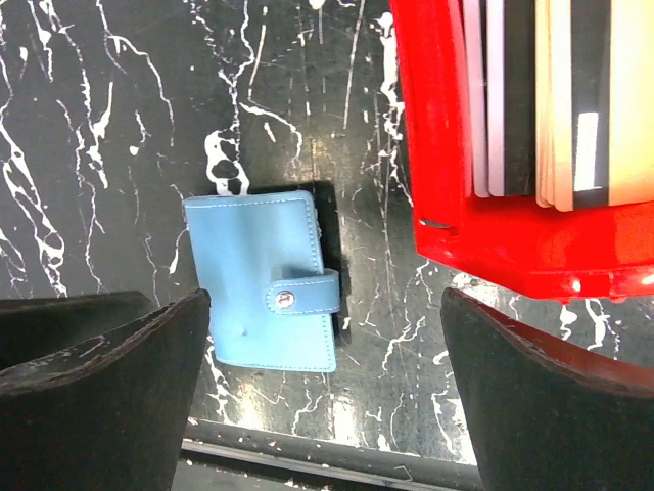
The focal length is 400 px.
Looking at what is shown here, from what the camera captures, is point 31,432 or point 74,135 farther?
point 74,135

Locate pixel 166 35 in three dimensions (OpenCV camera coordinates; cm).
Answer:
(-8.8, -11.4, 21.1)

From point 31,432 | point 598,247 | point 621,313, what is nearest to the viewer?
point 31,432

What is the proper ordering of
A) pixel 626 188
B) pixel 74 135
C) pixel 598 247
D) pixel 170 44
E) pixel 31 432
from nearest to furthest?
pixel 31 432 < pixel 598 247 < pixel 626 188 < pixel 170 44 < pixel 74 135

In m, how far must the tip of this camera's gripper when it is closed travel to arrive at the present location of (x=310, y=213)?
0.063

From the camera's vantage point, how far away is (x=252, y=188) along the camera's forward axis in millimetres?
224

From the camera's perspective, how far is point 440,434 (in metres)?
0.238

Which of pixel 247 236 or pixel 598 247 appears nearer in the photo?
pixel 598 247

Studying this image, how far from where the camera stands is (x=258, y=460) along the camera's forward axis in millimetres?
296

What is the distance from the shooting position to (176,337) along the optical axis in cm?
11.6

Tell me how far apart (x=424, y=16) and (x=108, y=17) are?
0.586ft

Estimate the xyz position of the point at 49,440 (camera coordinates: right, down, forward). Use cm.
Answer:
(-4.5, 3.1, 6.4)

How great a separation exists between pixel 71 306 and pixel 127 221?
0.264 ft

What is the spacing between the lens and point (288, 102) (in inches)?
7.99

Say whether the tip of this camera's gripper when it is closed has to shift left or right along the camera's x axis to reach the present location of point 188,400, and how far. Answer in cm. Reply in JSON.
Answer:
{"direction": "left", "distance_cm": 4.4}

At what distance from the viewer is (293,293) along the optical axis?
0.673ft

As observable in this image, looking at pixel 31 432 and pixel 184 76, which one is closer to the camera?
pixel 31 432

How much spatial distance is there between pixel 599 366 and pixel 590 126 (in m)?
0.106

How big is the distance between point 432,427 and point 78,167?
275mm

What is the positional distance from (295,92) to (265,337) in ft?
0.442

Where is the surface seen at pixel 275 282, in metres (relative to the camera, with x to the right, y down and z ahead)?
(-0.029, 0.017, 0.208)

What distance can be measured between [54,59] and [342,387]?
10.35 inches

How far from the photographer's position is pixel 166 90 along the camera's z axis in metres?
0.221

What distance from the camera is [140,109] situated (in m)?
0.229

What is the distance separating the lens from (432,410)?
0.235 meters

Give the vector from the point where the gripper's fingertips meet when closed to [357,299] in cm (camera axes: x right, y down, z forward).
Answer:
(1.6, 0.8, 7.8)

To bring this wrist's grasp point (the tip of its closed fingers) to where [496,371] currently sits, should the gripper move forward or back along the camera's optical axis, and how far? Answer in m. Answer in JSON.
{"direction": "back", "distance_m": 0.047}
